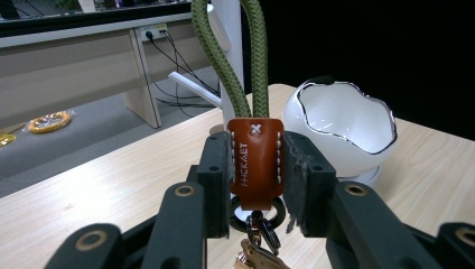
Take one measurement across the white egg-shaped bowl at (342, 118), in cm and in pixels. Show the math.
Actual span ≈ 12.2 cm
Opposite edges: (301, 85), (383, 159)
Apparent span = sqrt((383 - 301)^2 + (159 - 85)^2) = 110 px
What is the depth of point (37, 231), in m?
0.27
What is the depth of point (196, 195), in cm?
6.8
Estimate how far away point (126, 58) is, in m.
1.37
